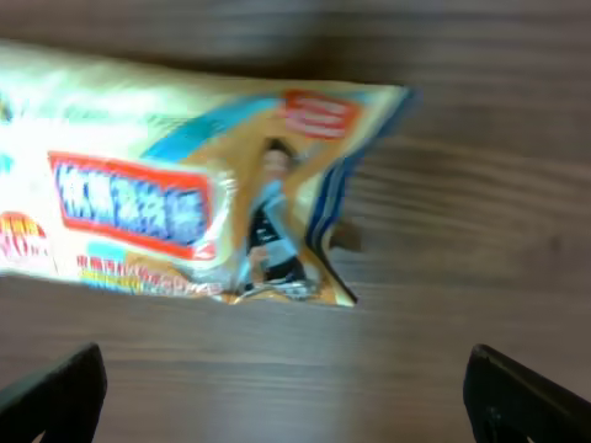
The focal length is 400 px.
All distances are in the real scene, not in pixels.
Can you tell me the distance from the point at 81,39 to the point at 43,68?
0.03 m

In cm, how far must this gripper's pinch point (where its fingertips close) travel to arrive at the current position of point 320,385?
20.9

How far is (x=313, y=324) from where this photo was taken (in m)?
0.26

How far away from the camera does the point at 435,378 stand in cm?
27.1

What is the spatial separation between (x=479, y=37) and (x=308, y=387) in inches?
9.42

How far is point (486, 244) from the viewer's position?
8.47 inches

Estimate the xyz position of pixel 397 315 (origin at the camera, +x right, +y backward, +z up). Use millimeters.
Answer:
(62, -246, -57)

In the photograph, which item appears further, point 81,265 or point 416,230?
point 416,230

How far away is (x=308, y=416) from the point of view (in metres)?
0.30

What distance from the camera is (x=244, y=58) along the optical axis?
0.18m

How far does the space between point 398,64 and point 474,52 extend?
0.03m

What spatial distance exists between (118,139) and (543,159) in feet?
0.62

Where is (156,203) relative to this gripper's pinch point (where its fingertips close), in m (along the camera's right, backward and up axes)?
(-0.054, -0.069, 0.042)

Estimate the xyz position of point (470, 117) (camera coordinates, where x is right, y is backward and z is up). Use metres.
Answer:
(0.079, -0.182, 0.047)

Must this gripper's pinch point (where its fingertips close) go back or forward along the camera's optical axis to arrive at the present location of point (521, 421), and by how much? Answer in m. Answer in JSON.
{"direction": "back", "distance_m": 0.020}

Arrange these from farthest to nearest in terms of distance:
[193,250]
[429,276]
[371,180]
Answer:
[429,276], [371,180], [193,250]

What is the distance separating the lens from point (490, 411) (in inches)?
3.33

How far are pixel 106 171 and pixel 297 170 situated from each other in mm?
79

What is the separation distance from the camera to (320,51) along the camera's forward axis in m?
0.17

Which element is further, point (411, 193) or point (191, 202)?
point (411, 193)

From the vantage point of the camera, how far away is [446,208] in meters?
0.21

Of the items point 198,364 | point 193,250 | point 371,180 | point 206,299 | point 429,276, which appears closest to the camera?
point 193,250

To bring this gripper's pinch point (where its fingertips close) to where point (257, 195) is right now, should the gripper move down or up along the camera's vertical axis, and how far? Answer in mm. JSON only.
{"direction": "up", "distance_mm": 45}

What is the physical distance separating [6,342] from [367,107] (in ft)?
1.03

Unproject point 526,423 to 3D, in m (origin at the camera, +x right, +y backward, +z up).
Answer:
(0.042, -0.073, -0.037)

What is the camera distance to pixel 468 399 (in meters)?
0.10

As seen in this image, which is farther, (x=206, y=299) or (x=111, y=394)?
(x=111, y=394)
